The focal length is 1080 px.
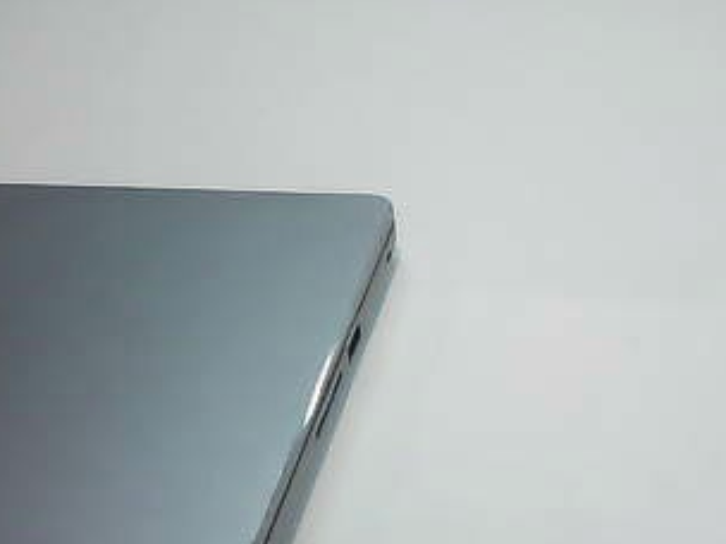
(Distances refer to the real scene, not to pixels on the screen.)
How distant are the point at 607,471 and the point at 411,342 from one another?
0.079 metres

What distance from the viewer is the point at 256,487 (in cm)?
27.5

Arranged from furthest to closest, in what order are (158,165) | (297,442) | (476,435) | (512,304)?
(158,165) → (512,304) → (476,435) → (297,442)

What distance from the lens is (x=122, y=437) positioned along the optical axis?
11.57 inches

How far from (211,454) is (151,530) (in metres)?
0.026

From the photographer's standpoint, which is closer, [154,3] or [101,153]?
[101,153]

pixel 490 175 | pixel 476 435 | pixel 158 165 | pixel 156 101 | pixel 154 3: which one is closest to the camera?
pixel 476 435

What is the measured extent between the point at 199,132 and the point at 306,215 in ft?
0.406

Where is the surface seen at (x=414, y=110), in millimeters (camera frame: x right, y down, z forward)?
(22, -70, 470)

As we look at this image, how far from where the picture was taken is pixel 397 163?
1.427 feet

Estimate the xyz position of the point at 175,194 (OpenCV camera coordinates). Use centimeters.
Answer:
(-6.6, -2.8, 39.0)

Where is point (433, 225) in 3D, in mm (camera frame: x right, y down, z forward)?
(26, -17, 395)

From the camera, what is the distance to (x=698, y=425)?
0.300m

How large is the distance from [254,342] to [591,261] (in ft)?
0.396

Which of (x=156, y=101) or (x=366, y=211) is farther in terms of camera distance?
(x=156, y=101)

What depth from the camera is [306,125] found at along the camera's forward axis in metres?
0.468

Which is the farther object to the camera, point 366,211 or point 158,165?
point 158,165

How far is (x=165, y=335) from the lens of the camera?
12.86 inches

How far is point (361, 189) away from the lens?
421mm

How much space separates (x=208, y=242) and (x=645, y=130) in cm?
18.7

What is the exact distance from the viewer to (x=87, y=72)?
0.536m

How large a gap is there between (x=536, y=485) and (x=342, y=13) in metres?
0.342

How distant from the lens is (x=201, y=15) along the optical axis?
58.3 cm
